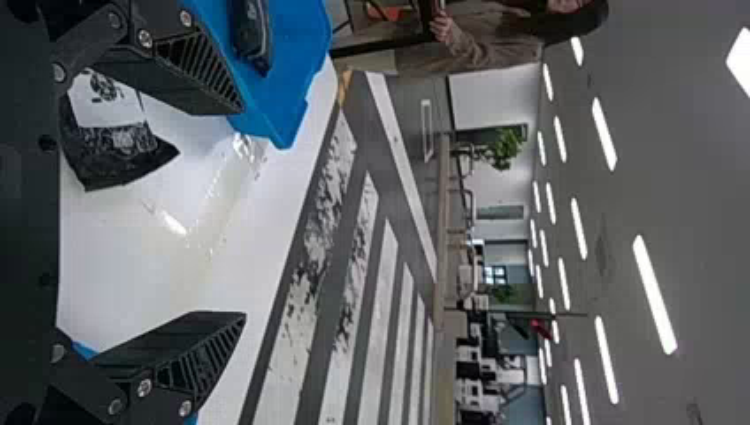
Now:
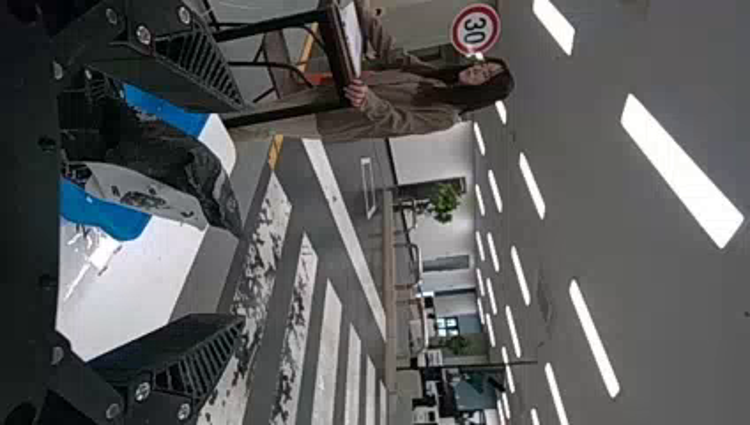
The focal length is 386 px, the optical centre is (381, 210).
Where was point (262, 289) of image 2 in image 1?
[330, 221]
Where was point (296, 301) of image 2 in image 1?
[358, 236]
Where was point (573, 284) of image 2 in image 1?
[639, 241]
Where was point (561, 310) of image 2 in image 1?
[621, 266]
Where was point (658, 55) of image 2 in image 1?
out of view
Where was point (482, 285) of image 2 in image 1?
[534, 237]
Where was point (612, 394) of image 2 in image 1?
[668, 350]
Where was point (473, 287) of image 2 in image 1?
[524, 238]
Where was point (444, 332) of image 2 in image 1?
[491, 280]
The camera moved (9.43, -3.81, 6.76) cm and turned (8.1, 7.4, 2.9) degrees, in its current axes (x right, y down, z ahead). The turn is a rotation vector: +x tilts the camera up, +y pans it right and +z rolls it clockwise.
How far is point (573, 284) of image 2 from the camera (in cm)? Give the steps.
Match in image 1: (639, 241)
Lens distortion: small
With the camera's turn undone = (639, 241) rotated by (-8.1, -7.4, -2.9) degrees = (579, 281)
Parallax in x = 579 - 573 = 6 px, too small to triangulate
Depth ≈ 439.5 cm
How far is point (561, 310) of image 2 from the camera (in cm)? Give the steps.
Match in image 1: (621, 266)
Lens distortion: small
With the camera's turn undone = (621, 266) rotated by (-8.1, -7.4, -2.9) degrees = (566, 307)
Parallax in x = 566 - 561 = 5 px, too small to triangulate
Depth ≈ 501.0 cm
